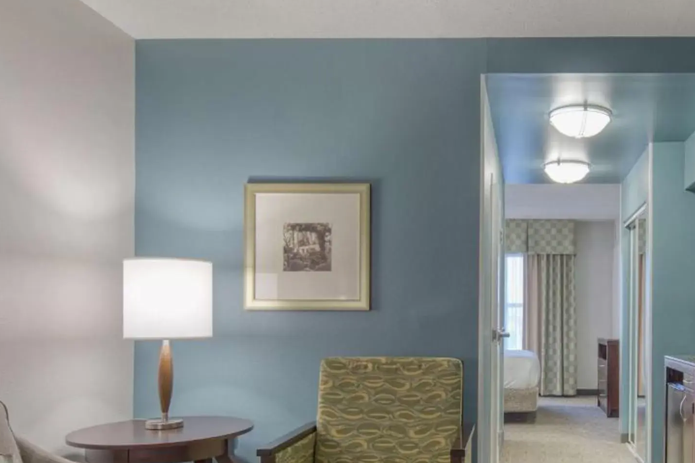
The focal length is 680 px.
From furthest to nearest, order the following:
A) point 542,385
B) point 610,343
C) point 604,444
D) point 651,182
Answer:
point 542,385, point 610,343, point 604,444, point 651,182

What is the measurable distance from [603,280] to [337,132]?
6696 millimetres

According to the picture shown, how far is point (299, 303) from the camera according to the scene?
133 inches

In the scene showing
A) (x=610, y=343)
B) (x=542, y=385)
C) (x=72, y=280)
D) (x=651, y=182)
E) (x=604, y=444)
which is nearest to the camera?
(x=72, y=280)

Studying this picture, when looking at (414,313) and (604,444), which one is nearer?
(414,313)

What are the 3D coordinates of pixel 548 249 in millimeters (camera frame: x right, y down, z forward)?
(2744, 255, 8954)

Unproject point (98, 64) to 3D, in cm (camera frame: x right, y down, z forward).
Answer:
(-109, -74, 343)

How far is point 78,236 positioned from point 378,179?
52.8 inches

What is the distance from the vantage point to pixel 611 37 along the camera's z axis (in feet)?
10.5

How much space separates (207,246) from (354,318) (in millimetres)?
806

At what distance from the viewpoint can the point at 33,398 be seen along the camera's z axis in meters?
2.88

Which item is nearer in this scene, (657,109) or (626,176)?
(657,109)

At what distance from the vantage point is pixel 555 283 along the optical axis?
897cm

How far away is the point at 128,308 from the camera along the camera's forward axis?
2905 millimetres

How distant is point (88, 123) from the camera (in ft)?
10.9

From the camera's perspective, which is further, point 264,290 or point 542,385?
point 542,385

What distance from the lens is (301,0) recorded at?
3117mm

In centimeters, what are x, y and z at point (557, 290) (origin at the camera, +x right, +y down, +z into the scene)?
(289, 81, 896)

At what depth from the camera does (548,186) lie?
6.62m

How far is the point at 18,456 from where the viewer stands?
2335 mm

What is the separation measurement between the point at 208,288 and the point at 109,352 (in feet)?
2.20

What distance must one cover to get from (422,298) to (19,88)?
6.04 feet

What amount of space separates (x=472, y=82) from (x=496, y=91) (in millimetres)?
283
